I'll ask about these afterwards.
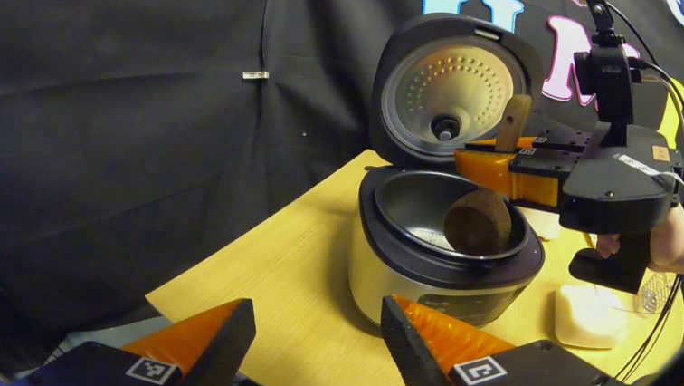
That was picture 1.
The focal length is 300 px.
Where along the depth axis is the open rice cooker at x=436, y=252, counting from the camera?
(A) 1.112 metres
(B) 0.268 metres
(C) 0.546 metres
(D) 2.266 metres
B
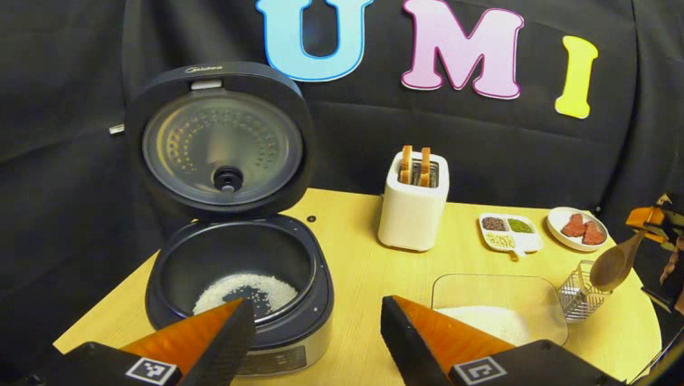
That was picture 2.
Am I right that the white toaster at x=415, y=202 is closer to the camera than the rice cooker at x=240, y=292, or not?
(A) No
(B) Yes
A
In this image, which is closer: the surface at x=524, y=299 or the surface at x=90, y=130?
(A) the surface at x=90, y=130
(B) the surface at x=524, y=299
B
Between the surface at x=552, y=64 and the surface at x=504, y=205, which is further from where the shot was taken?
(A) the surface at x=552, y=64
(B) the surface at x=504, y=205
B
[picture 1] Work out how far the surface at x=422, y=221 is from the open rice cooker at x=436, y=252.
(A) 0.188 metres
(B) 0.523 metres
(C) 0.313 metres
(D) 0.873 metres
A
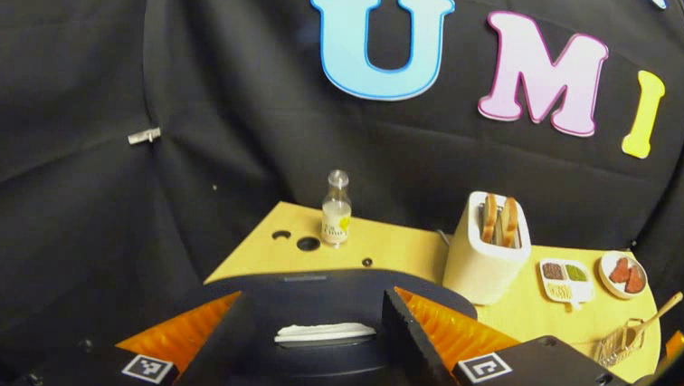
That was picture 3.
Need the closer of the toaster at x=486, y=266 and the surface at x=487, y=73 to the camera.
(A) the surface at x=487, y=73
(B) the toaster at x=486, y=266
B
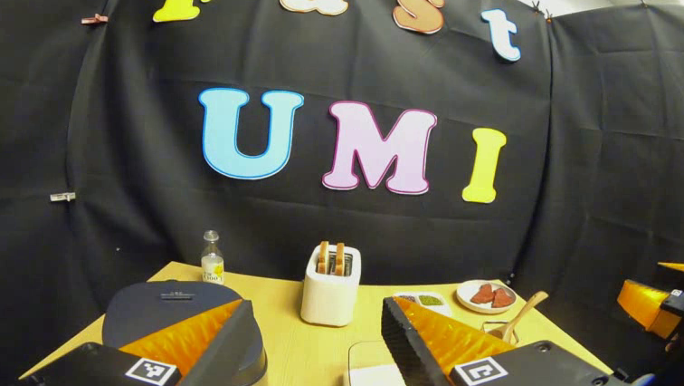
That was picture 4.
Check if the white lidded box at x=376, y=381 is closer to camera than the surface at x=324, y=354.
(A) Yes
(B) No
A
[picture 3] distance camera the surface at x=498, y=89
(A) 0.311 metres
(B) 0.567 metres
B
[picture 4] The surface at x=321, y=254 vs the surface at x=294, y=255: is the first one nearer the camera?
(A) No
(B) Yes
B
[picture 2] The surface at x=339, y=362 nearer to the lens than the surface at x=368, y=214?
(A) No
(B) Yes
B
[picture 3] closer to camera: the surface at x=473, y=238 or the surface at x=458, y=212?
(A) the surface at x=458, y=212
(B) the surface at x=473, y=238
B
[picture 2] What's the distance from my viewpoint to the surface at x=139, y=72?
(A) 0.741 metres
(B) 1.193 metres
A
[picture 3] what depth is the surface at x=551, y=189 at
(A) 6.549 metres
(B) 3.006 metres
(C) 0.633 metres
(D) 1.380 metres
C
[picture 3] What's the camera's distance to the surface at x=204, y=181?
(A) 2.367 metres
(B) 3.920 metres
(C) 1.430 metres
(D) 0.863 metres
D
